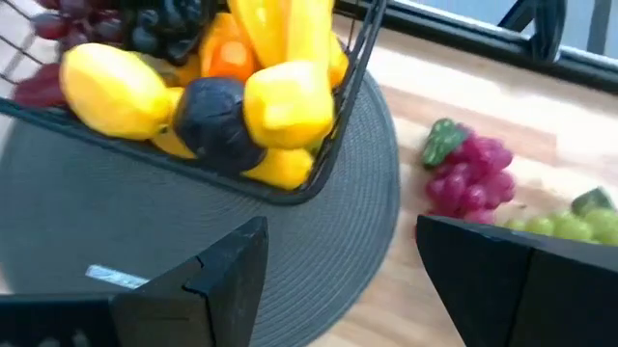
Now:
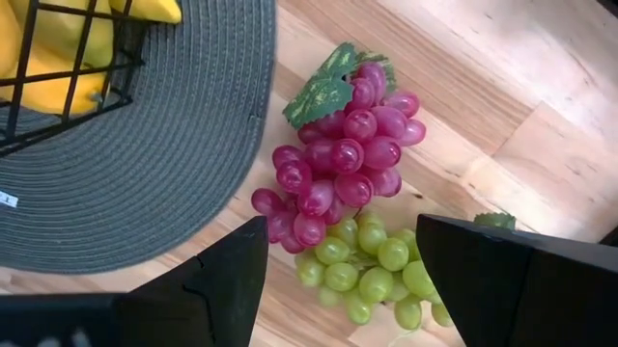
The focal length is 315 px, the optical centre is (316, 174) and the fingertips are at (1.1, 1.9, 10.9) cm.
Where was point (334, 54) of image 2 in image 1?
[436, 125]
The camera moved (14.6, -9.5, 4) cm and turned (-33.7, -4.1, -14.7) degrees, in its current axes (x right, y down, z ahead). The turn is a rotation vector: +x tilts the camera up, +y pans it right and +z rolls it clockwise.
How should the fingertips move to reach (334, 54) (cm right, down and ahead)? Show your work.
Match in image 1: (436, 125)
Lens distortion: small
Corrected for the turn = (436, 125) rotated by (33.7, 4.1, 14.7) degrees = (545, -65)
Shift in x = 545 - 334 = 211 px
Pixels from centre = 545 - 316 = 229 px
Depth = (focal length * move right - pixels from centre * move ahead) / shift = (315 * 14.6 - 229 * 4) / 211 = (4599 - 916) / 211 = 3683 / 211 = 17.5 cm
Right of the camera = (x - centre x) * depth / focal length = (334 - 316) * 17.5 / 315 = 1.0 cm
Down from the camera = (y - centre y) * depth / focal length = (54 - 174) * 17.5 / 315 = -6.7 cm
Offset = (right, down, depth) - fingertips = (1.0, -6.7, 17.5) - (1.1, 1.9, 10.9) = (-0.1, -8.6, 6.6) cm
Would the fingertips close on that exact spot? no
